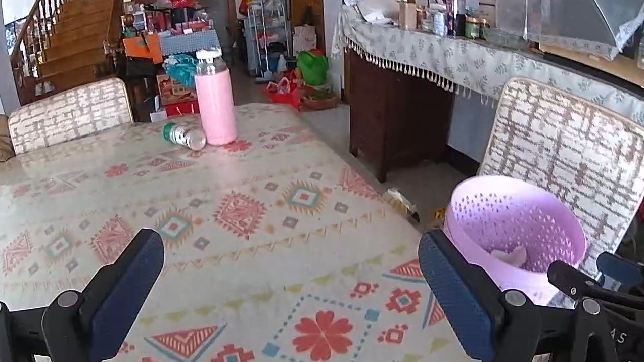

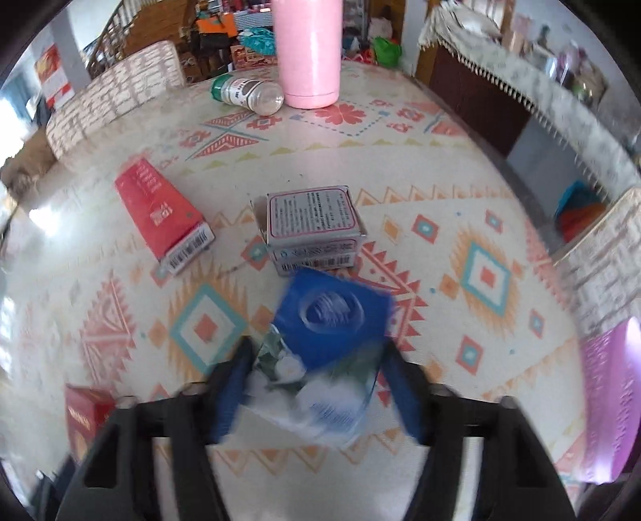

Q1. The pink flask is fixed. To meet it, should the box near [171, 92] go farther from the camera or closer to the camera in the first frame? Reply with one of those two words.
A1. closer

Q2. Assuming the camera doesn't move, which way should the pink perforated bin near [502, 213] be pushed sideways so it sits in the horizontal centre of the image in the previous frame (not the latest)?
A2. left

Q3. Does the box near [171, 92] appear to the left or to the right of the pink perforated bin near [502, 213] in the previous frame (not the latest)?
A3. left

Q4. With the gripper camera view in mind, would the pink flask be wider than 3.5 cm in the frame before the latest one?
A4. yep

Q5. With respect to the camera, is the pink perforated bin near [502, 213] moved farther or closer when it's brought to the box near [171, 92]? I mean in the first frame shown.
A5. farther

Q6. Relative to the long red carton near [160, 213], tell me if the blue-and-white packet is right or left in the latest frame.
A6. right

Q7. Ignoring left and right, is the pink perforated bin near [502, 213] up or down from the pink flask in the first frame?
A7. down

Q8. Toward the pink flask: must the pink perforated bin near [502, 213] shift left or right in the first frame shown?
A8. left

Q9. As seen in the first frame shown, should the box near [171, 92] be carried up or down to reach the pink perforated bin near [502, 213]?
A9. down

